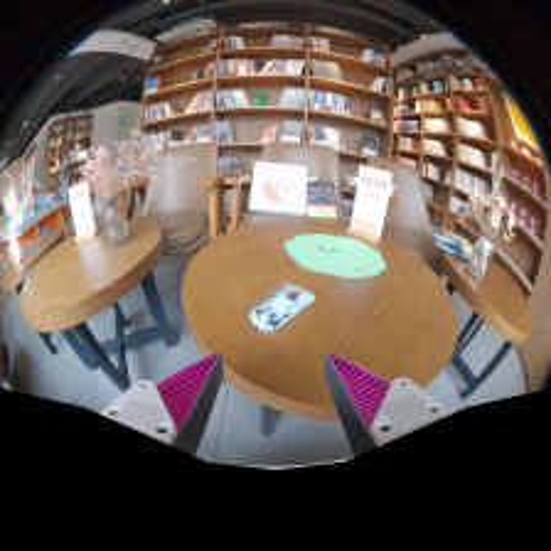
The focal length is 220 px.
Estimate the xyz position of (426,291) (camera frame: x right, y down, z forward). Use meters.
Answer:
(0.338, 0.037, 0.394)

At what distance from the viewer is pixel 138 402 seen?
0.240ft

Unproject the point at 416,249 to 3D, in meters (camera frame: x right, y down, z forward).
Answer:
(0.662, -0.118, 0.849)

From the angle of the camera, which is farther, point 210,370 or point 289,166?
point 289,166

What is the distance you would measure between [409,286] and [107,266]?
0.704m

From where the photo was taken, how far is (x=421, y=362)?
0.787 feet

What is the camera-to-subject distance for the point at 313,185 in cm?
108.4

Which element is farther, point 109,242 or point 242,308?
point 109,242

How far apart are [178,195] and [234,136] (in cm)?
123.0

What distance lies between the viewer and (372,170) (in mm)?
524

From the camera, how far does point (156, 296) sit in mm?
692

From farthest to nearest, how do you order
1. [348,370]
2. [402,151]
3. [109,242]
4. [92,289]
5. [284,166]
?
1. [402,151]
2. [284,166]
3. [109,242]
4. [92,289]
5. [348,370]

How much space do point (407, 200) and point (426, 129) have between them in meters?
2.248

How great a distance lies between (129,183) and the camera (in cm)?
42.6

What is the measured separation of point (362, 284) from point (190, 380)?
37.7 cm

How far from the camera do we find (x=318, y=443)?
54.0 centimetres

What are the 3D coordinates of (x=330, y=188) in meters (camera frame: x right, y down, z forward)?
(0.300, -0.473, 1.086)

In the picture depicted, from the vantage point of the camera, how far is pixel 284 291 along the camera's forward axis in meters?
0.353

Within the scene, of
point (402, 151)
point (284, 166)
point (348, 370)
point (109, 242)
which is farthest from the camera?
point (402, 151)

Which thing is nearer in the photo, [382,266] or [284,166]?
[382,266]

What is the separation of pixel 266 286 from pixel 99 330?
1080mm

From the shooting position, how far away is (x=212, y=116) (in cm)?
156.5

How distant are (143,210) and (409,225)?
167.1 centimetres
